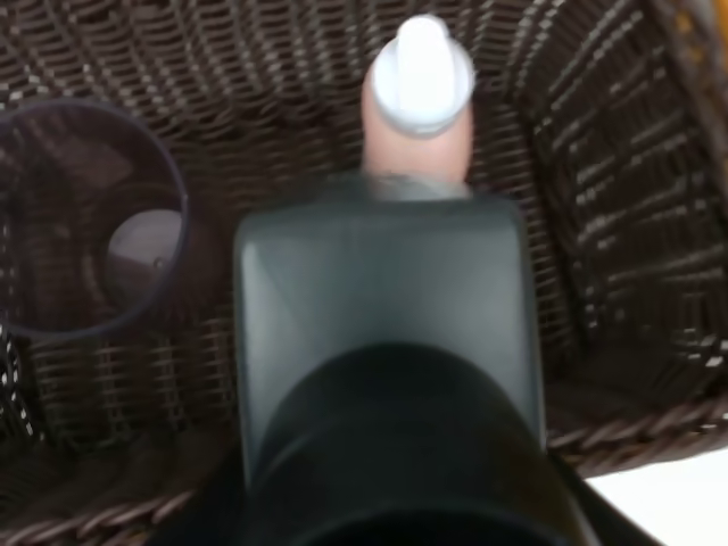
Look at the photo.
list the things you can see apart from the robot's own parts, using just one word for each basket, cup, bottle
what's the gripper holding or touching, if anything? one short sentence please it's hard to tell if it's holding or touching anything, but its dark grey end overlaps the pinkish bottle with the white cap in this view.
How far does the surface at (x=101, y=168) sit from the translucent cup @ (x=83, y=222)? 4.0 cm
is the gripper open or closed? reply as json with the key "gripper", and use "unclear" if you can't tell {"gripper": "unclear"}
